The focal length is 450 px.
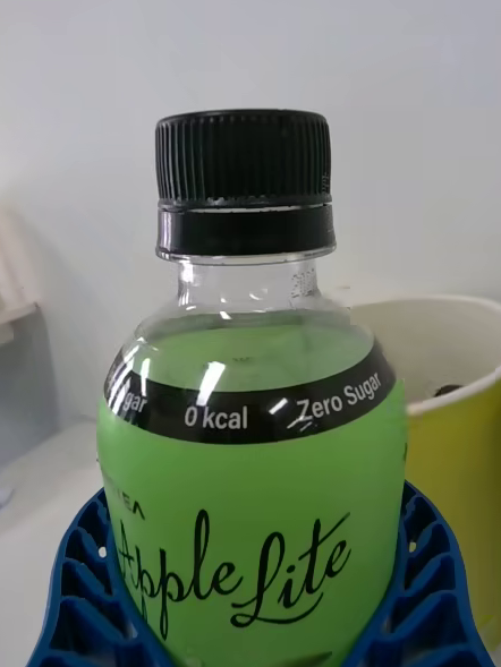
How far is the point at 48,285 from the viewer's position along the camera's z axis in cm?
77.3

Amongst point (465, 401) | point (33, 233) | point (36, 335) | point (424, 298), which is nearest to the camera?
point (465, 401)

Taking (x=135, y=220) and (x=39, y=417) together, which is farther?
(x=39, y=417)

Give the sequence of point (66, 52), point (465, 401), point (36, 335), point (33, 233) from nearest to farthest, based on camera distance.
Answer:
point (465, 401), point (66, 52), point (33, 233), point (36, 335)

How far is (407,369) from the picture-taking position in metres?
0.399

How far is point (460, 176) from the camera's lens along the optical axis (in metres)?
0.316

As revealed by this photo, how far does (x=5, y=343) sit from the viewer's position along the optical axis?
0.854 m

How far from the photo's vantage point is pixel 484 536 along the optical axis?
0.277 metres

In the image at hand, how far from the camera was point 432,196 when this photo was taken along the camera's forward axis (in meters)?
0.334

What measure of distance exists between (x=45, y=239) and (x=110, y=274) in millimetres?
151

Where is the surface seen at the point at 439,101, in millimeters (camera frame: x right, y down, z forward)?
(132, -162, 302)

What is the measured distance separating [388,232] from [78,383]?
70.4 centimetres

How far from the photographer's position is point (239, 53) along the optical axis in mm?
379

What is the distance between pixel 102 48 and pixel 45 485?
648mm

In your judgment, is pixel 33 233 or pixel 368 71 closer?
pixel 368 71

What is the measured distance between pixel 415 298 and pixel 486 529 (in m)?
0.183

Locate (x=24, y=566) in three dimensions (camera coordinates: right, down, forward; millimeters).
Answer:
(-284, 294, 564)

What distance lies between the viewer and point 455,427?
9.44 inches

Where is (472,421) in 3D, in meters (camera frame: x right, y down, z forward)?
(0.122, 0.048, 0.241)

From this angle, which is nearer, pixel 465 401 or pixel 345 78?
pixel 465 401

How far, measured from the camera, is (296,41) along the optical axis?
13.54 inches

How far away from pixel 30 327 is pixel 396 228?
752 millimetres

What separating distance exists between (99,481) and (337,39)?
2.198 ft
